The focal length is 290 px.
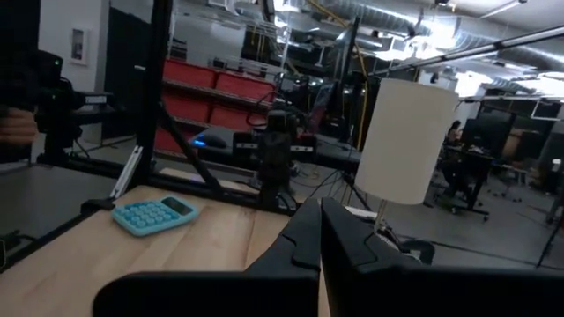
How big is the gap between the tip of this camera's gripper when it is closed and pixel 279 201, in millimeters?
724

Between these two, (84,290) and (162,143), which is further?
(162,143)

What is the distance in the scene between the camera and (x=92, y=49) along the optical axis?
11.625 ft

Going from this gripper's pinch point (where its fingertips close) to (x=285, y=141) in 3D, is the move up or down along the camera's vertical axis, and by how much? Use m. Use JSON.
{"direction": "up", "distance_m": 0.059}

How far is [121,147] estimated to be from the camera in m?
3.688

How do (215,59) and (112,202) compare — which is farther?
(215,59)

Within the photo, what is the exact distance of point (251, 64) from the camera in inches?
178.70

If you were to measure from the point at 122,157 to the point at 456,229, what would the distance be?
4179mm

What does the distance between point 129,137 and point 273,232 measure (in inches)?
155.93

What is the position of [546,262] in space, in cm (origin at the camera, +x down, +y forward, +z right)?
(114.8, 318.8, 293.1)

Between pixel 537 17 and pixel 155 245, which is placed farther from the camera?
pixel 537 17

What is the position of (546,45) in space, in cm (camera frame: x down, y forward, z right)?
(-174.8, 431.8, 396.7)

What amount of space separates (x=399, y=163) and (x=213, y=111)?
2.414m

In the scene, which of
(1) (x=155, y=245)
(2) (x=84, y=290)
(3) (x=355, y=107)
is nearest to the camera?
(2) (x=84, y=290)

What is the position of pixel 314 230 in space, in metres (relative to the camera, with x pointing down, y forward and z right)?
(0.019, 0.077, 0.008)

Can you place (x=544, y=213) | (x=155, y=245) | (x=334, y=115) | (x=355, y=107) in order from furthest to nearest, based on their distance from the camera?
(x=544, y=213)
(x=355, y=107)
(x=334, y=115)
(x=155, y=245)

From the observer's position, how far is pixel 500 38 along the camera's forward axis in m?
4.120

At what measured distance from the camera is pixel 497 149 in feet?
14.096

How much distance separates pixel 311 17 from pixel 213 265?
16.711ft

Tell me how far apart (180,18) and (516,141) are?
5.941 metres

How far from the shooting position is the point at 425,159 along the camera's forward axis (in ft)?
1.908

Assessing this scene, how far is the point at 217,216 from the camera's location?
71.1cm

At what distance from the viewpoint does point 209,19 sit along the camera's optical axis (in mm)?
4320

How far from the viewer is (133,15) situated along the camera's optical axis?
11.789 feet

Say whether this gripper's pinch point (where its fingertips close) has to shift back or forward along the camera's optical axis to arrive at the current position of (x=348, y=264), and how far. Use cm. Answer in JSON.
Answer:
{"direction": "back", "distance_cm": 4.5}

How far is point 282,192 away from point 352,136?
0.773 meters

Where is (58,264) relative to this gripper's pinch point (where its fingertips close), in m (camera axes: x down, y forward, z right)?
(0.141, 0.325, -0.357)
